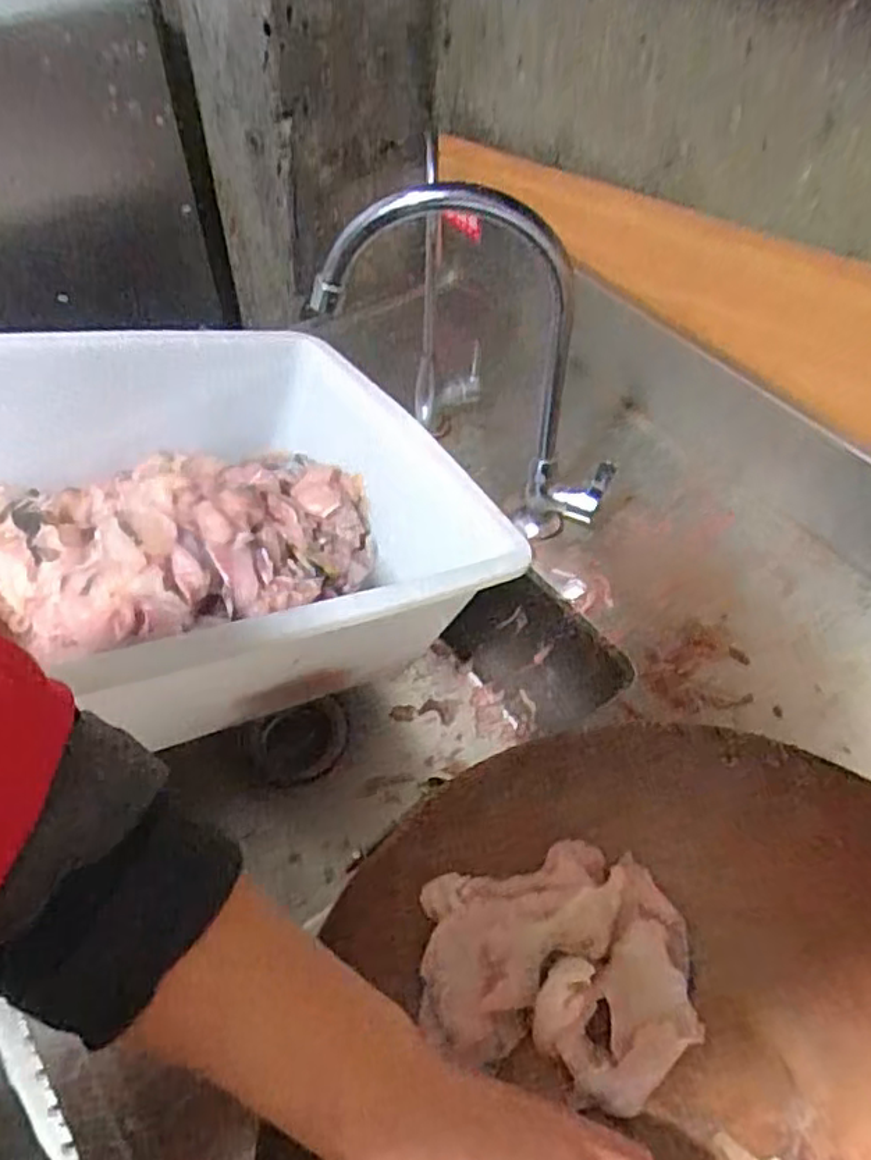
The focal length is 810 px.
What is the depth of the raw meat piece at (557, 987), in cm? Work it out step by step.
Endpoints: (419, 976), (691, 976)
True size ≈ 13.3 cm
Apparent size = 691 - 419 = 272 px
Distance from the camera = focal length * true size / apparent size = 810 * 13.3 / 272 = 39.6 cm
